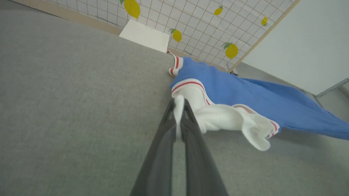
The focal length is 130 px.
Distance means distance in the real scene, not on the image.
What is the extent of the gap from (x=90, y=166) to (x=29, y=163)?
0.166 ft

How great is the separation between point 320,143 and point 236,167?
0.29 m

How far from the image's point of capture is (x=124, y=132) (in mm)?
151

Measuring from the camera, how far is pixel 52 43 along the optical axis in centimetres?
19.1

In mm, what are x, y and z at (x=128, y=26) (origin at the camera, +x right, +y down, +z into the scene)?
(-224, -326, 648)

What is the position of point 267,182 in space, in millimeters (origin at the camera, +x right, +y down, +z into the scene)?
(133, 127, 180)

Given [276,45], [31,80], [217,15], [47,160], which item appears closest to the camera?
[47,160]

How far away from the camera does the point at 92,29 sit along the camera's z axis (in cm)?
24.6

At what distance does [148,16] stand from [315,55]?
1.24 metres

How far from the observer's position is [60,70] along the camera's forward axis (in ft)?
0.55

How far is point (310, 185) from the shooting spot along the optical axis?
207 mm

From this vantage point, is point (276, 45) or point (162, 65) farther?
point (276, 45)

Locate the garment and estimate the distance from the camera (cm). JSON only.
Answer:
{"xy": [245, 92], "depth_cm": 23.7}

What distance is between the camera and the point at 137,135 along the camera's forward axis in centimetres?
15.4

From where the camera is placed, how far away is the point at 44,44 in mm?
185

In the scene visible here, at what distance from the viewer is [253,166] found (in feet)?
0.61

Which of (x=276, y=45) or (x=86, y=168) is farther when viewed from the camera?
(x=276, y=45)

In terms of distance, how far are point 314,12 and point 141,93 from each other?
1142 millimetres
